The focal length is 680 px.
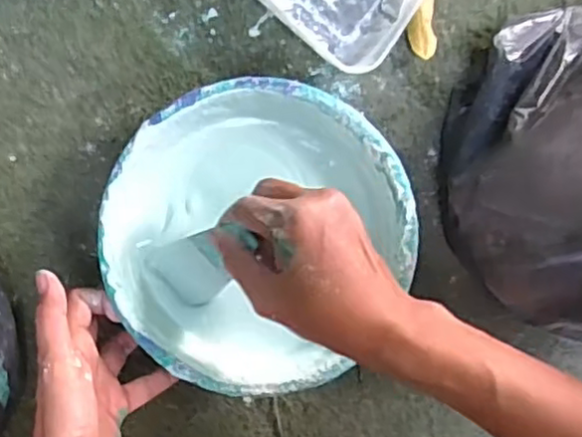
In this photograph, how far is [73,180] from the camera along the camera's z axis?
0.473 metres

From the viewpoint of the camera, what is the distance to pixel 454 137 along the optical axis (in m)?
0.530

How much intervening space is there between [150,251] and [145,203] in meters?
0.034

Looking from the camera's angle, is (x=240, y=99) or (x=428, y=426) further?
(x=428, y=426)

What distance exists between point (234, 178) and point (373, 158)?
0.092 meters

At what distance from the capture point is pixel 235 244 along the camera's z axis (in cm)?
39.4

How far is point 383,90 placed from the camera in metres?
0.534

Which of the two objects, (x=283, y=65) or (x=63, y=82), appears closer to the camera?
(x=63, y=82)

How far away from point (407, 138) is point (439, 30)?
87 mm

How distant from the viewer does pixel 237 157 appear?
18.15 inches

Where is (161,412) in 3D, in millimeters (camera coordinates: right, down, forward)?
(-94, 140, 471)

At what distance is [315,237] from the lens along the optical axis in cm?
35.6

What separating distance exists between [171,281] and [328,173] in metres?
0.130

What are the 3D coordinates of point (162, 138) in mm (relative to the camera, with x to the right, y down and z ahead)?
(-85, -52, 436)

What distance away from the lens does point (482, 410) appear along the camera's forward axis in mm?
343

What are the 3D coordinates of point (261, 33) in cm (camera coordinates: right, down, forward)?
(-2.5, -13.7, 51.6)

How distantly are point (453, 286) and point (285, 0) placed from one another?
249 millimetres

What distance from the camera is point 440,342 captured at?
1.159 feet

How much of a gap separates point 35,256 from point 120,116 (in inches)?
4.69

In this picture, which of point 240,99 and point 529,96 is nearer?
point 240,99

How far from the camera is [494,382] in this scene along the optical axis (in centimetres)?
34.2
